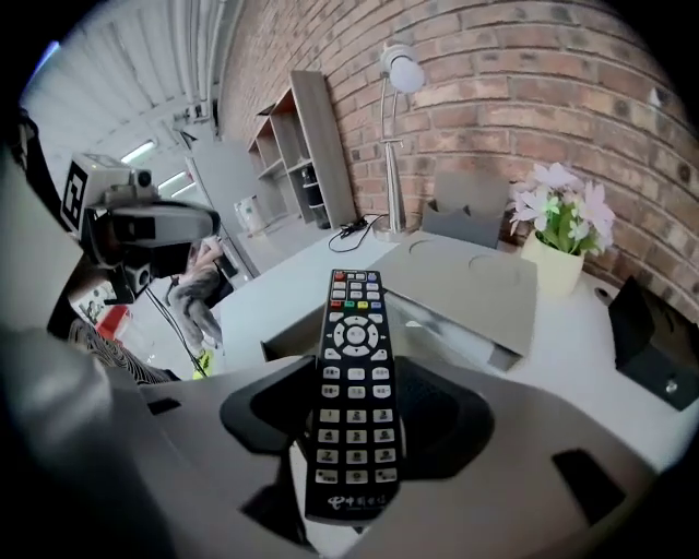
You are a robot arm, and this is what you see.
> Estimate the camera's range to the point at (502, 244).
12 inches
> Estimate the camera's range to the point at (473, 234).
10 inches
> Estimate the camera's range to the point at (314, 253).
19 inches
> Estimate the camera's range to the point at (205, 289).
36 inches
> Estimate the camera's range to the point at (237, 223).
53 inches
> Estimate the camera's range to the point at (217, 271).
43 inches
